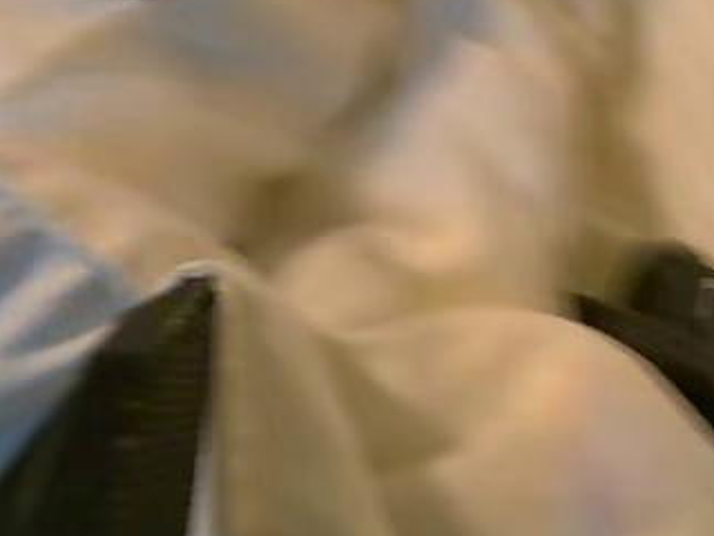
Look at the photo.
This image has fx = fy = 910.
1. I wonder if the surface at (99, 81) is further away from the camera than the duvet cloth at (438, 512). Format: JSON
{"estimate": true}
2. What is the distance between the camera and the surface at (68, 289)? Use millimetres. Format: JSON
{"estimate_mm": 119}
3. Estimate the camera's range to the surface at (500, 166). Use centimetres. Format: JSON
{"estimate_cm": 18.3}
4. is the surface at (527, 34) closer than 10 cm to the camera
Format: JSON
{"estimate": false}
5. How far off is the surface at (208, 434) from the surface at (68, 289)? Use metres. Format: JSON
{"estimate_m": 0.031}
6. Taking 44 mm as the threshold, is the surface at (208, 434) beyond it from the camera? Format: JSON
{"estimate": true}
